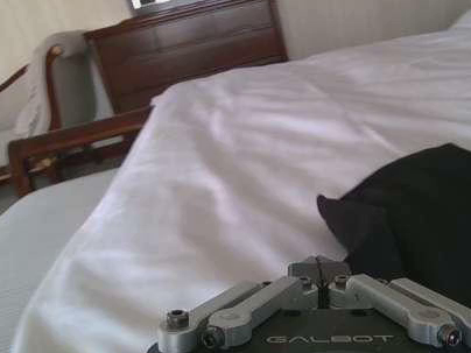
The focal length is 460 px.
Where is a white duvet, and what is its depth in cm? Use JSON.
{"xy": [208, 210], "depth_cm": 48.2}
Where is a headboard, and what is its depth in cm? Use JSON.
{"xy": [145, 54], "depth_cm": 278.1}
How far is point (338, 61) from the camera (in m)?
1.17
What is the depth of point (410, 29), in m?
3.45
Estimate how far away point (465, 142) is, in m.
0.51
